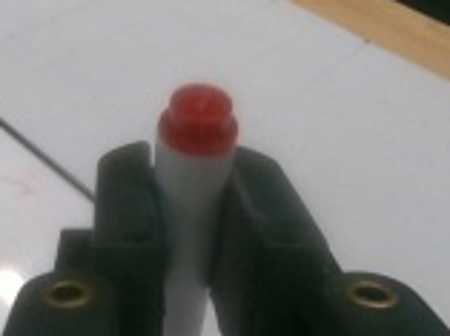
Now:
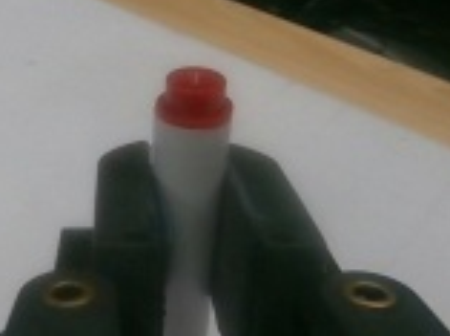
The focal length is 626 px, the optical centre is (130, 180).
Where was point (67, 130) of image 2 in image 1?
out of view
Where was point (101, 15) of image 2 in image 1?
out of view
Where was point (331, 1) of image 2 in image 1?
out of view
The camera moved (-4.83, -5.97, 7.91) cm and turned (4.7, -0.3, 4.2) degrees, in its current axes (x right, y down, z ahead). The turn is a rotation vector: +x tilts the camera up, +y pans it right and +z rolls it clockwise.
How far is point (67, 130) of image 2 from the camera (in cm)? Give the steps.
Same point in image 1: out of view, so can't triangulate
Depth ~ 28.4 cm
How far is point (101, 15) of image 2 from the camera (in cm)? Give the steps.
Same point in image 1: out of view, so can't triangulate
Depth ~ 37.6 cm
